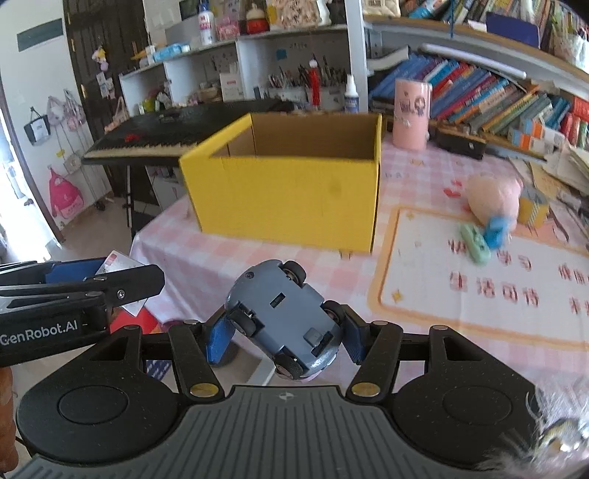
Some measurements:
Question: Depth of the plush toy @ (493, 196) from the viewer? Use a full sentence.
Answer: The camera is separated from the plush toy @ (493, 196) by 29.2 cm.

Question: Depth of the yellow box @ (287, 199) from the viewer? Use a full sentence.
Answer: The camera is separated from the yellow box @ (287, 199) by 30.3 cm.

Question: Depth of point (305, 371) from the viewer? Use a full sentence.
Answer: The camera is separated from point (305, 371) by 10.5 cm.

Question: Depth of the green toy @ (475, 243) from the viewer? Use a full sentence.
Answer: The camera is separated from the green toy @ (475, 243) by 29.1 cm.

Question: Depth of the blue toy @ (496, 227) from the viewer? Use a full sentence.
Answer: The camera is separated from the blue toy @ (496, 227) by 27.8 cm.

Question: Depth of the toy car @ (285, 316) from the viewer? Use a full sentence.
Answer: The camera is separated from the toy car @ (285, 316) by 11.3 cm.

